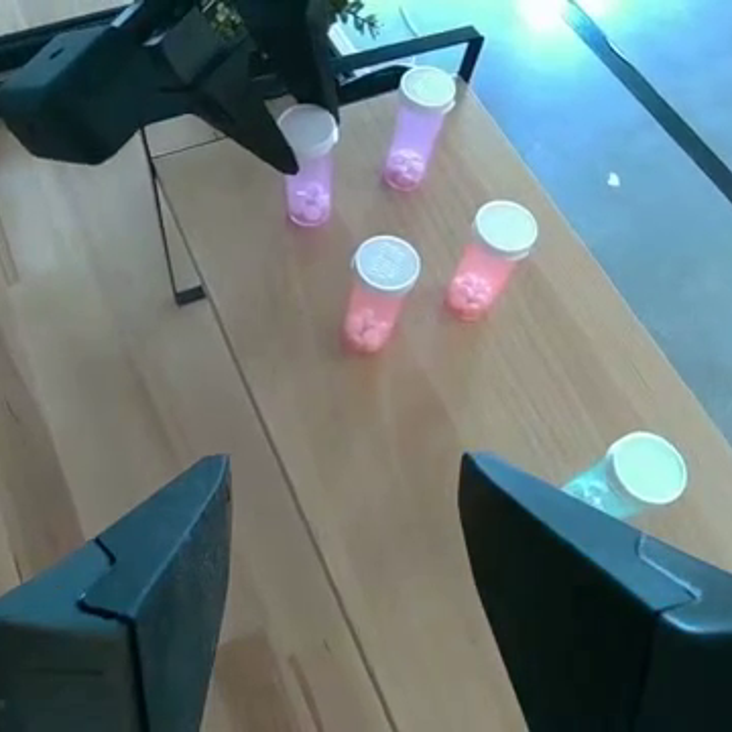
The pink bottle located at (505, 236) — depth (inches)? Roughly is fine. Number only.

11

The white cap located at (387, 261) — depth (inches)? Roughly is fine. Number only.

11

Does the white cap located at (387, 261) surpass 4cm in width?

no

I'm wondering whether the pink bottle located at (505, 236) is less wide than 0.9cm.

no

